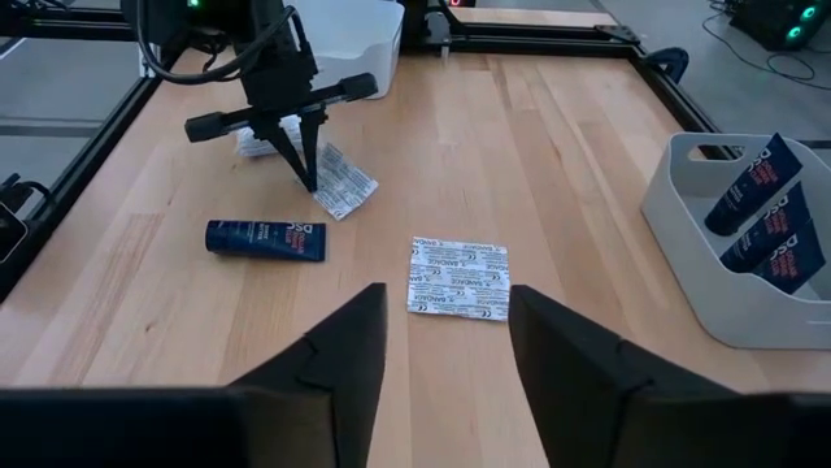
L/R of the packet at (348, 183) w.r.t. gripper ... left
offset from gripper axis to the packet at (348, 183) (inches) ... left 3.2, down 2.2
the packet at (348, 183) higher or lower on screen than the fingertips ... higher
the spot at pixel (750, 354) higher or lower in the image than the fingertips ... lower
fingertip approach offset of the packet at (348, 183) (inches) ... 13.6
